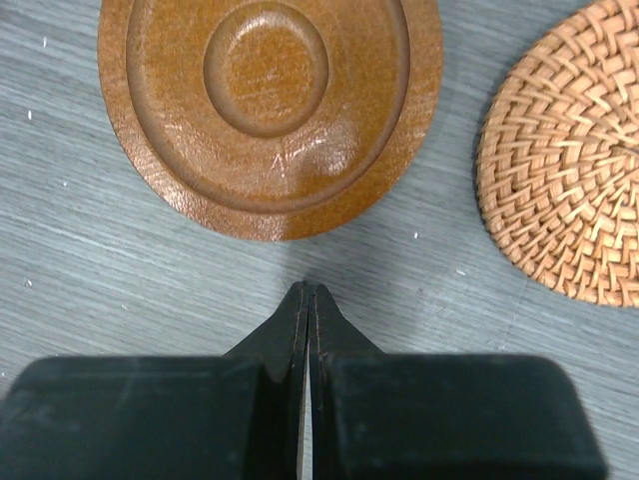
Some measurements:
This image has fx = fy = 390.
The estimated depth of the surface at <372, 274> from the camera is 15 cm.
From the lens, the surface at <354, 91> is about 12 cm away.
The surface at <21, 207> lies at a distance from the surface at <612, 430> of about 25 cm.
